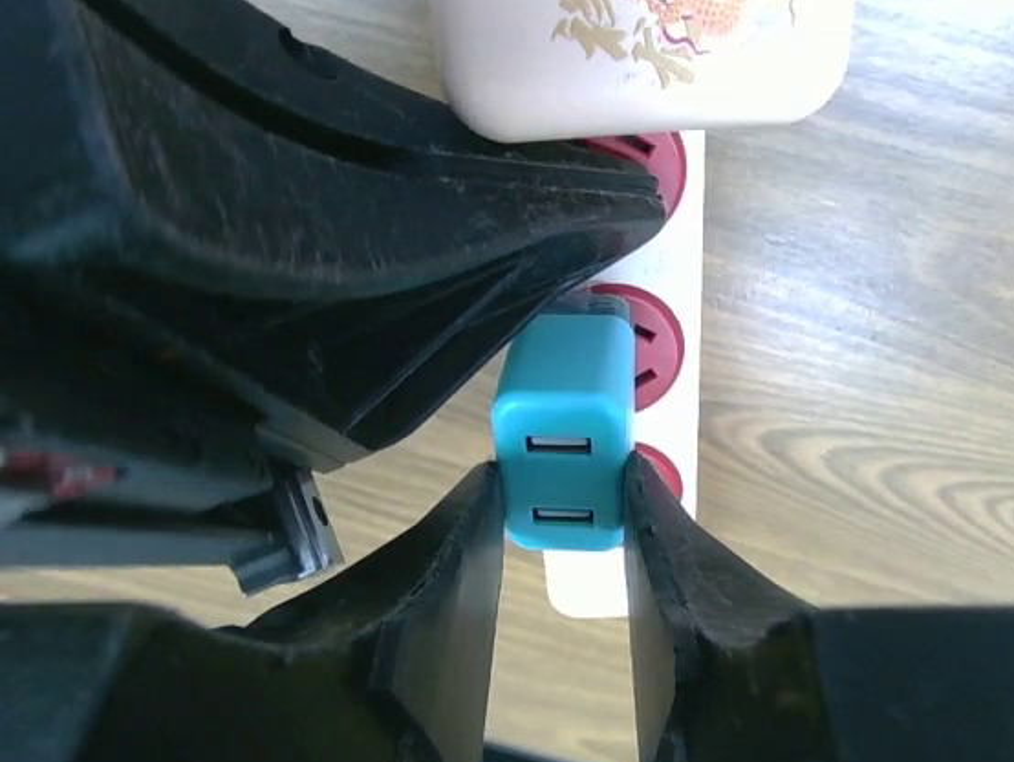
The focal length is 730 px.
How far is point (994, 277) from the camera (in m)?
0.196
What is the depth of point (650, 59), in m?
0.096
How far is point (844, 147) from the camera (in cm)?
18.4
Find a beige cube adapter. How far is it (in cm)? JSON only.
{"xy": [641, 32], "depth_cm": 9.5}
